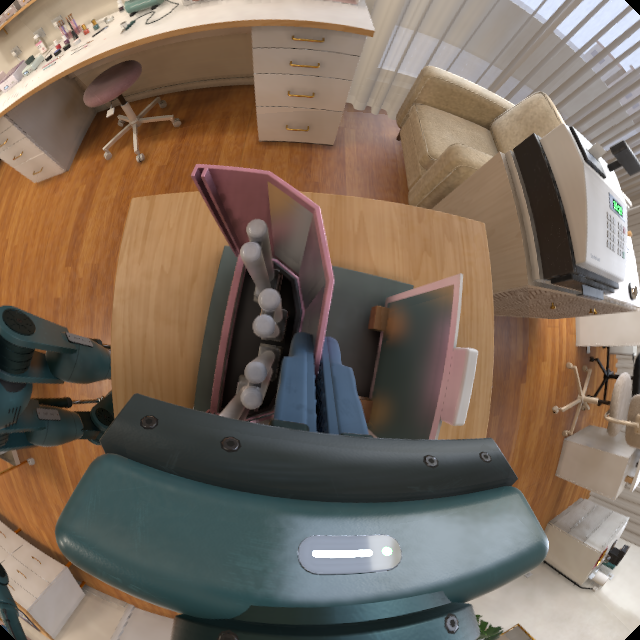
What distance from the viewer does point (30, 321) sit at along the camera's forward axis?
310 millimetres

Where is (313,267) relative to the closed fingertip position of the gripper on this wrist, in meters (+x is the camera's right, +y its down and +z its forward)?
(0.000, -0.050, 0.015)

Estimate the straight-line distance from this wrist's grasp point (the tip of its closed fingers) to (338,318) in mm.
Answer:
196

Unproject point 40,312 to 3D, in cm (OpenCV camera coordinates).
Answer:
(-173.4, -4.7, 99.5)

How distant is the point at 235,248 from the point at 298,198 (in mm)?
151

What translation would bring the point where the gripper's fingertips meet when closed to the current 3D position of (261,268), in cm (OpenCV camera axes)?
(-3.3, -5.0, 1.1)

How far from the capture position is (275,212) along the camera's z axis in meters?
0.168

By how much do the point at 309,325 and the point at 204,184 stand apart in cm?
11.8

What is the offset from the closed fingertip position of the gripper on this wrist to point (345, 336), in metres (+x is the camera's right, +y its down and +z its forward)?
(0.037, 0.004, 0.193)

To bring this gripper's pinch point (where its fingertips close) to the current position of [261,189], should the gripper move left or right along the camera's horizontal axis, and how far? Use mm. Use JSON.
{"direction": "left", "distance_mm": 31}

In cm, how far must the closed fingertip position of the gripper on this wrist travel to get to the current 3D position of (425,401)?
12.6

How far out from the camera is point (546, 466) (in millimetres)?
1394

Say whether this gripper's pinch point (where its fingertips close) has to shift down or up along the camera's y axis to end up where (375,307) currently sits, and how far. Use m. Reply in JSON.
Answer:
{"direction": "up", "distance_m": 0.033}

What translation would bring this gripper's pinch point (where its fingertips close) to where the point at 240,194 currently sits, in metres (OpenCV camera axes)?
(-0.047, -0.097, 0.001)

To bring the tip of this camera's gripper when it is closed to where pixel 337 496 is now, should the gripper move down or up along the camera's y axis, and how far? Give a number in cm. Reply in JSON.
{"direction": "down", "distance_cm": 1.9}

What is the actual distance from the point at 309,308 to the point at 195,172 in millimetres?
134

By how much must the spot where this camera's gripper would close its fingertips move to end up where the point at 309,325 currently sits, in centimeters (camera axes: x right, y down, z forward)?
(-0.3, -1.3, 3.3)

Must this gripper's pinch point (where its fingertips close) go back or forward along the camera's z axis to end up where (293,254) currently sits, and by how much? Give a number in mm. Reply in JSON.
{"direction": "forward", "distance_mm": 74}

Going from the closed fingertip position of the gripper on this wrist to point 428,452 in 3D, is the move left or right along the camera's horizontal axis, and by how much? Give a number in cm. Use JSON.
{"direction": "right", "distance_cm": 3.3}

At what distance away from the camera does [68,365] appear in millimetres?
387
